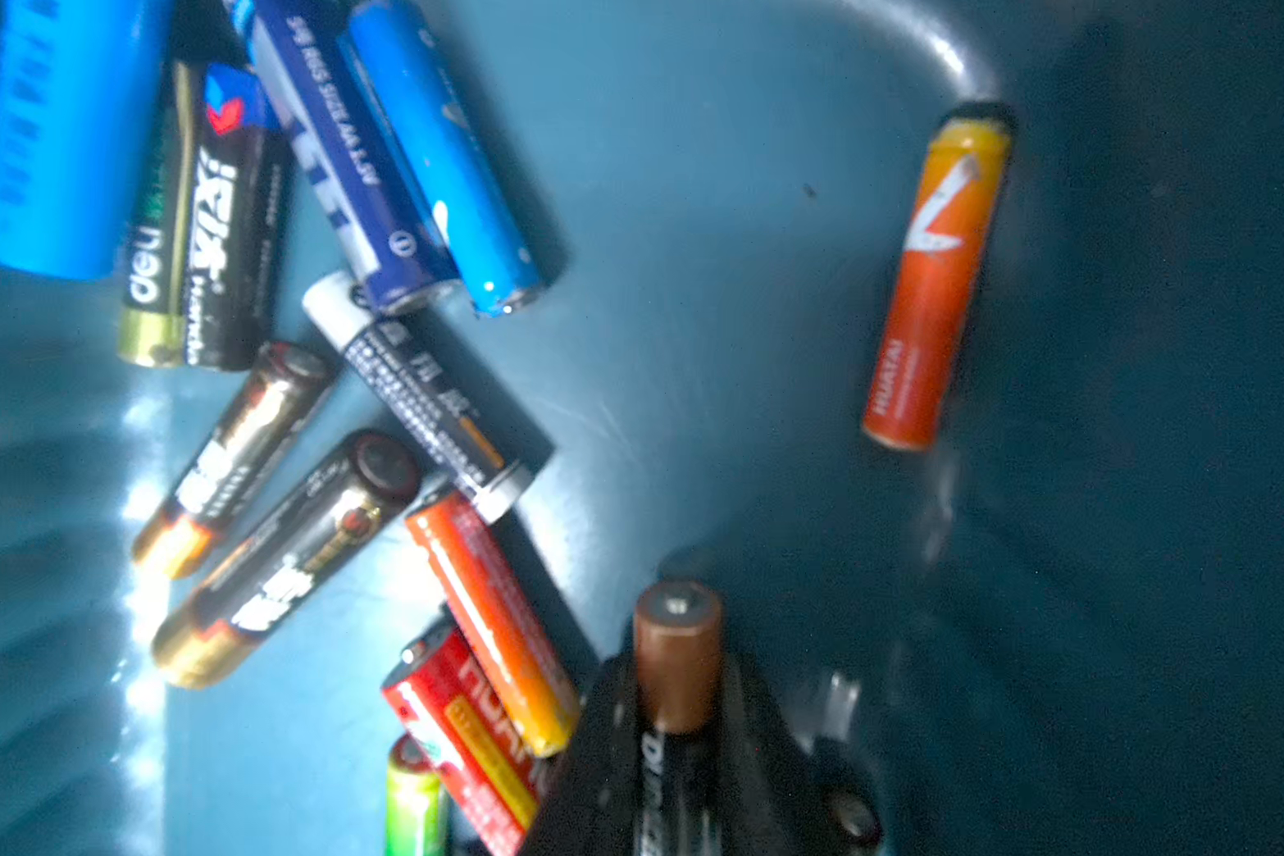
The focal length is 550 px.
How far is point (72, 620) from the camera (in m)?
0.091
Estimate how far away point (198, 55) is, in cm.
7.8
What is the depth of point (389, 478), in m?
0.086
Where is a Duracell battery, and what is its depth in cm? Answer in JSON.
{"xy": [678, 617], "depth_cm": 8.2}
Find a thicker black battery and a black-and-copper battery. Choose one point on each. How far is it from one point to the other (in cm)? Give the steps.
Thicker black battery: at (241, 146), depth ≈ 7.8 cm
Black-and-copper battery: at (361, 484), depth ≈ 8.3 cm
Gap across the image ≈ 4.8 cm
Depth gap = 8.3 − 7.8 = 0.5 cm
Straight-line distance = √(gap across the image² + depth gap²) = √(4.8² + 0.5²) = 4.8 cm
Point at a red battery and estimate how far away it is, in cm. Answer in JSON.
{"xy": [438, 693], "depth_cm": 8.7}
